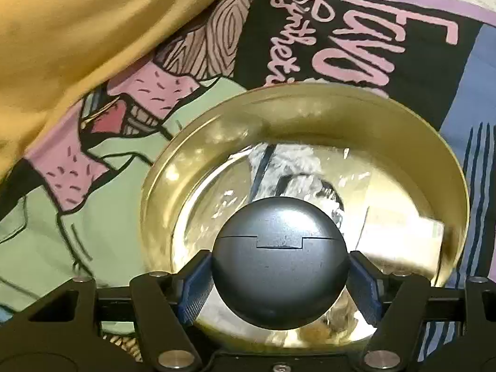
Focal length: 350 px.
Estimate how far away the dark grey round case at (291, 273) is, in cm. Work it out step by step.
Real size: about 5.0 cm
Edge pixels: (228, 219), (330, 307)
Size in the image = sqrt((330 - 228)^2 + (307 - 219)^2) = 135 px
Depth = focal length * real size / size in the image = 350 * 5.0 / 135 = 13.0 cm
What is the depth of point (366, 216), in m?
0.303
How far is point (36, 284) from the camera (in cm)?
29.0
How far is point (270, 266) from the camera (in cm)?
12.0
